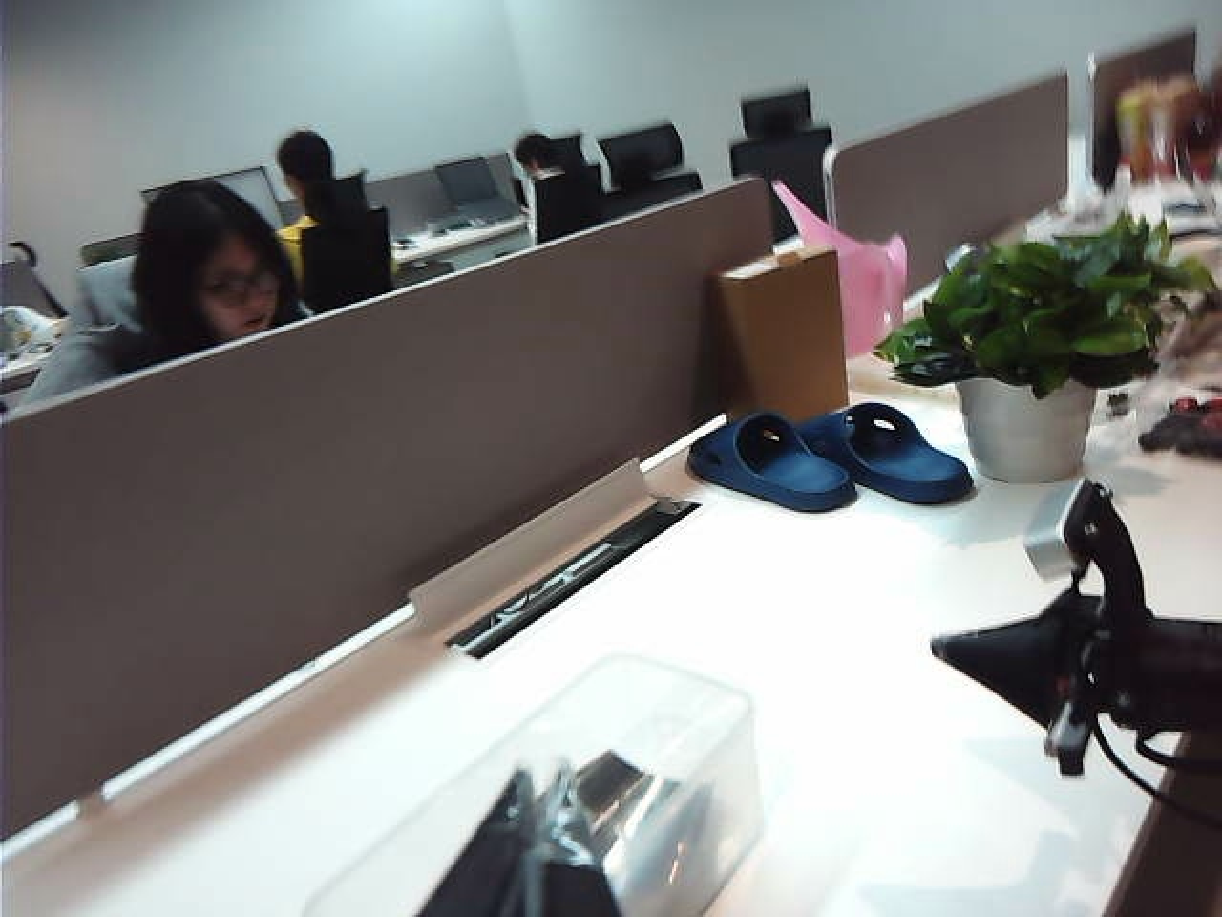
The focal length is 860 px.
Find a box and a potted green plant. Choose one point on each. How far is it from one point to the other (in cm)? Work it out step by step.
Box: at (778, 304), depth: about 121.6 cm
Potted green plant: at (1033, 325), depth: about 87.5 cm
Offset in the image plane: about 21.4 cm
Depth offset = 121.6 - 87.5 = 34.1 cm
Total distance = sqrt(offset in the image plane^2 + depth offset^2) = sqrt(21.4^2 + 34.1^2) = 40.3 cm
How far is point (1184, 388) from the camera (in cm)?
119.4
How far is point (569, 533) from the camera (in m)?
1.057
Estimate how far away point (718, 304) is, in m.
1.231
